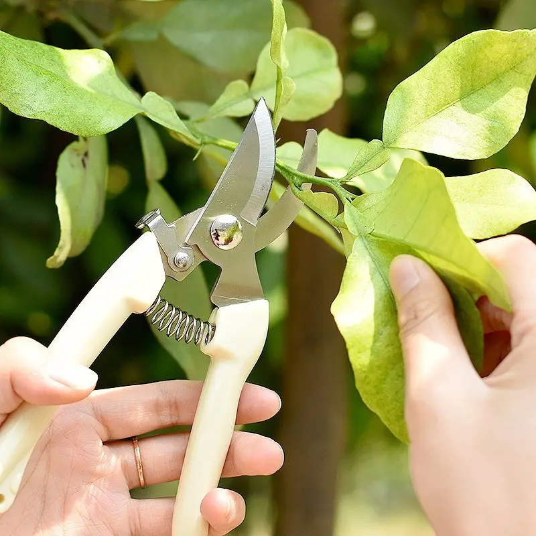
- the sunlit leaf @ 382,328 measured width (inches): 1.8
- the sunlit leaf @ 382,328 to the curved steel blade @ 244,175 straight line (inches): 3.4
- the coil spring depth estimate (inches): 15.6
